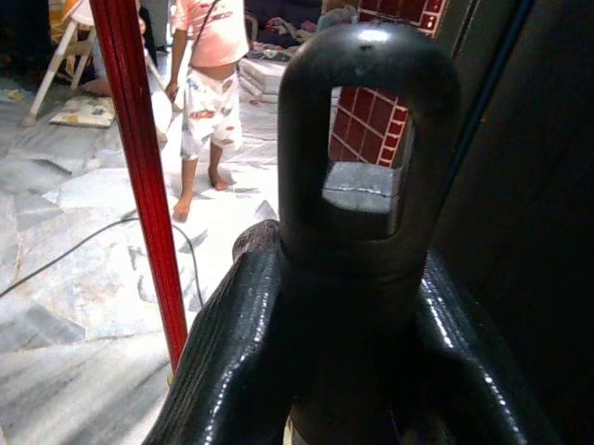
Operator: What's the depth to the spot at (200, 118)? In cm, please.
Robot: approximately 133.9 cm
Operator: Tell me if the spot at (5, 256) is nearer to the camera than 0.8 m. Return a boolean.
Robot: false
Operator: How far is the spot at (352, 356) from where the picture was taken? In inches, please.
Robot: approximately 2.4 in
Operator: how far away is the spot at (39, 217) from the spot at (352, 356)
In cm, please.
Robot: approximately 151.2 cm
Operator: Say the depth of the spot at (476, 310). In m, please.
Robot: approximately 0.060 m
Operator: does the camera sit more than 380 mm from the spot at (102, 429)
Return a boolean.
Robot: true
